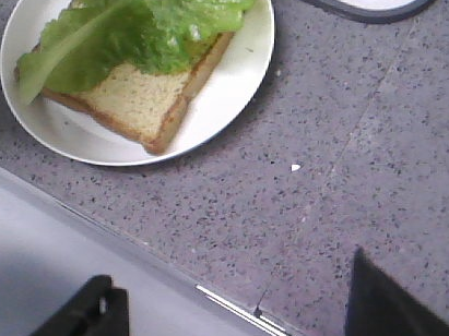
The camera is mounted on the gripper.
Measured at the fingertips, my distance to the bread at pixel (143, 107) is 23 cm.
